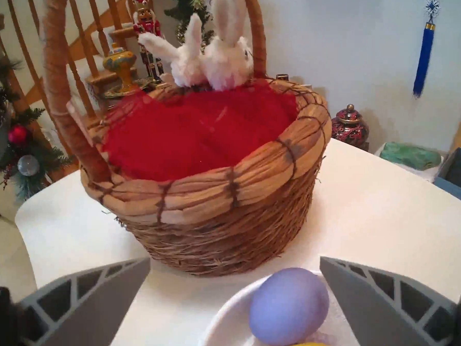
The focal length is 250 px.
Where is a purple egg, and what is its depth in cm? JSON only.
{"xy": [288, 310], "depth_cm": 13.3}
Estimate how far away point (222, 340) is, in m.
0.15
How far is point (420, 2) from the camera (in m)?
0.86
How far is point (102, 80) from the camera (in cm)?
115.7
